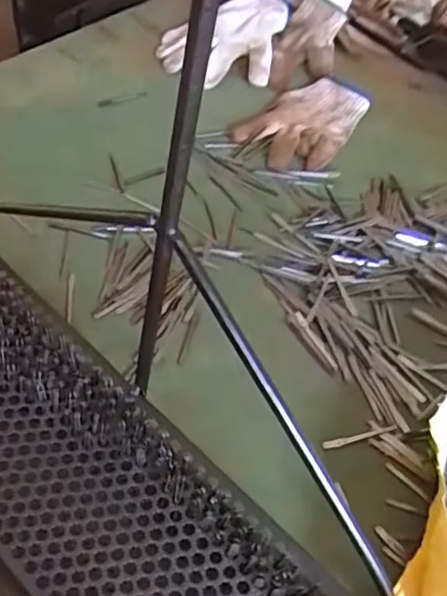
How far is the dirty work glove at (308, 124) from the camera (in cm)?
71.8
